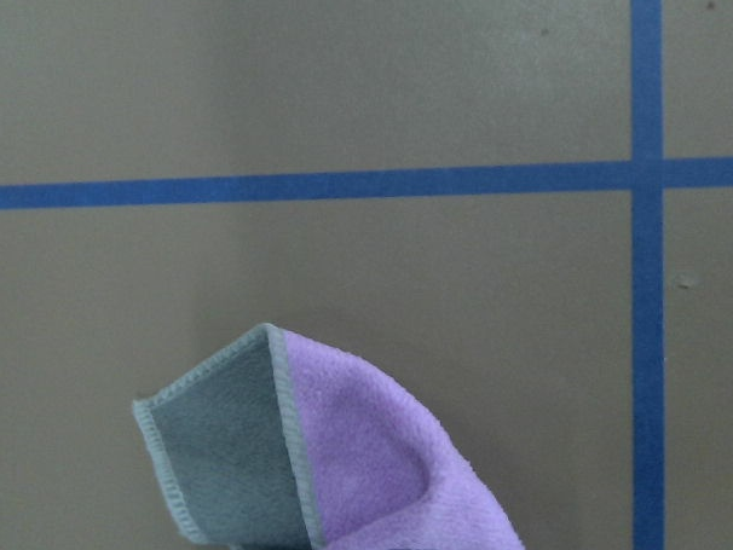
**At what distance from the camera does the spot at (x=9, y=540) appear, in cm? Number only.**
23.0

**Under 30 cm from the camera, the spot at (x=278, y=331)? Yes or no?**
Yes.

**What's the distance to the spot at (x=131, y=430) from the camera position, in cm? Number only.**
22.3

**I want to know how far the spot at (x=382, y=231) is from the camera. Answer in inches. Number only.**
8.2

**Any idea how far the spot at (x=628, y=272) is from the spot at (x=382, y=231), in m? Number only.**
0.087

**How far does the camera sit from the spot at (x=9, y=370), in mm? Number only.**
233

